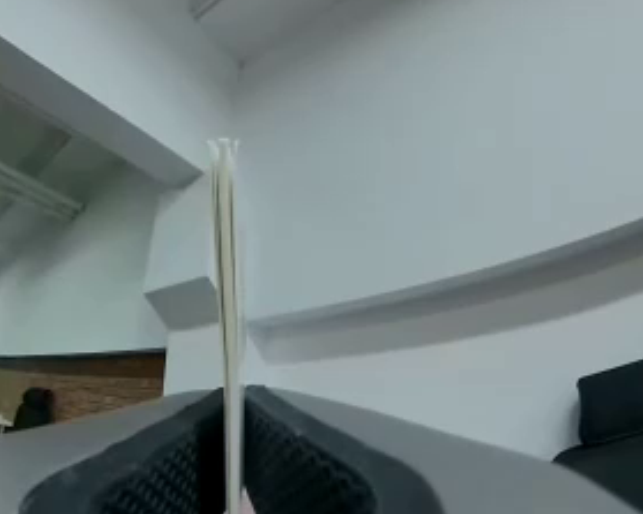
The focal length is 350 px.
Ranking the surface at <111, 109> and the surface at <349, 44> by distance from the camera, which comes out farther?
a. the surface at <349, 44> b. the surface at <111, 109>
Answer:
a.
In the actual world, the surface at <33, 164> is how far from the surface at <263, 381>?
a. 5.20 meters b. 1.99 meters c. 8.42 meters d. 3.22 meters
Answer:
d.
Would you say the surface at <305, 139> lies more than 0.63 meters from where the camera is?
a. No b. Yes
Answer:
b.
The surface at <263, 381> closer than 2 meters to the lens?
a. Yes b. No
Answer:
a.
